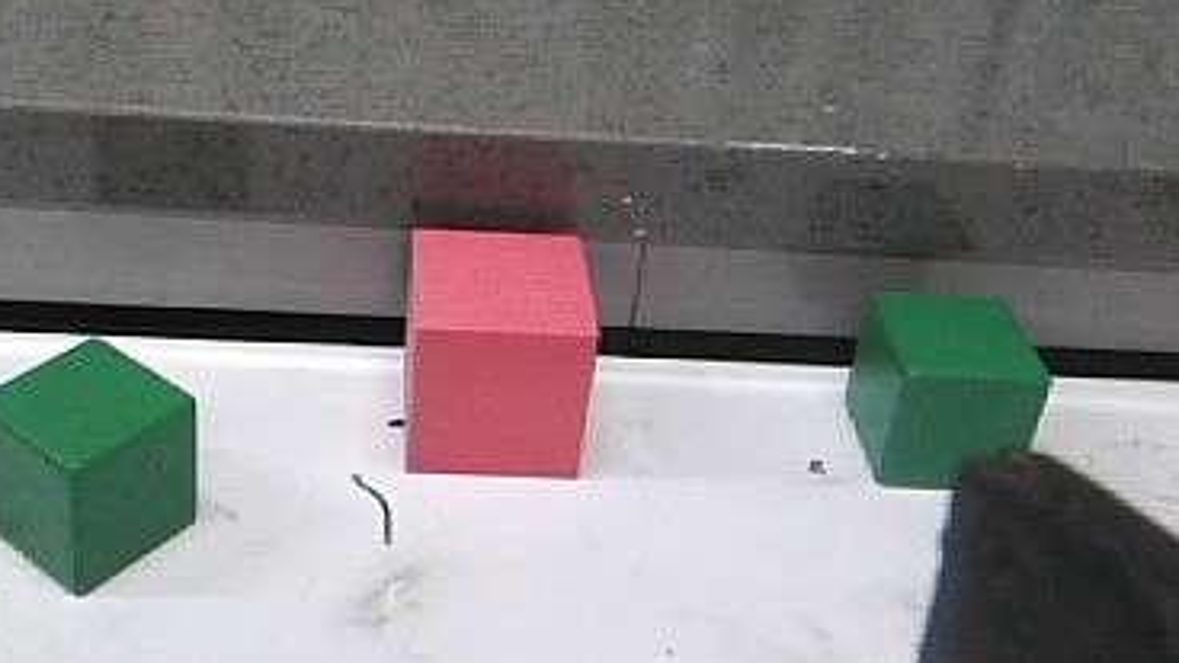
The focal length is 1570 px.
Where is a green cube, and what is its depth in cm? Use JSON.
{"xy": [84, 443], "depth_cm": 45.4}
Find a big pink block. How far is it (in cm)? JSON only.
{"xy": [504, 331], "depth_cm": 49.9}
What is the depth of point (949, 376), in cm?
51.6
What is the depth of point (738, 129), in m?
0.554
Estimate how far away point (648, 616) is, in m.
0.479
